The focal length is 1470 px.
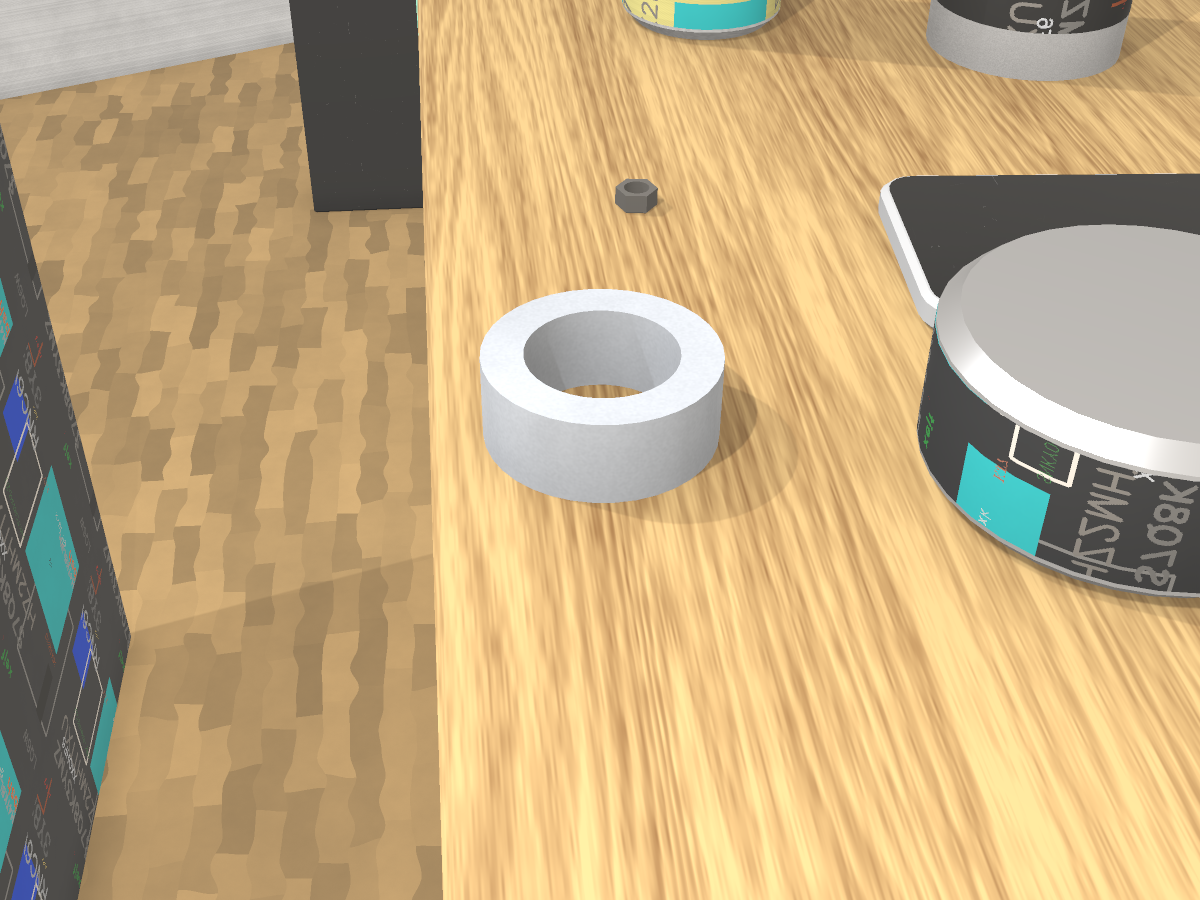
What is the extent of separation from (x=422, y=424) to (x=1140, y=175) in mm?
1548

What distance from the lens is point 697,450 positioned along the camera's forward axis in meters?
0.293

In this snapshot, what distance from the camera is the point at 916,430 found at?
12.18 inches

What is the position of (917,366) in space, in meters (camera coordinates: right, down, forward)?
(0.071, -0.019, 0.328)

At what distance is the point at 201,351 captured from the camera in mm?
2017

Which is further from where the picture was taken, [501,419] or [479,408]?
[479,408]

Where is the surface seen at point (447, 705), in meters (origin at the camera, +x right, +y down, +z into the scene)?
(-0.026, 0.043, 0.247)

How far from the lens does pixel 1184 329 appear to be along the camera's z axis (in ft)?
0.907

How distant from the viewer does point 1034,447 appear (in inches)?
10.21

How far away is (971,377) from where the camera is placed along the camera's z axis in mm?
269

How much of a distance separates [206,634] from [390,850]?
1.189 ft

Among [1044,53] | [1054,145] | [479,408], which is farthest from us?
[1044,53]

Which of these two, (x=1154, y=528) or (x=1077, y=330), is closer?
(x=1154, y=528)

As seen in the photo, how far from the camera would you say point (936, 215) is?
1.205 ft

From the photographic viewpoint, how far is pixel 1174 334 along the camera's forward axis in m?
0.275

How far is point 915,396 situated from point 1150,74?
20.4 centimetres

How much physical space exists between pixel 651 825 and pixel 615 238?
184 millimetres
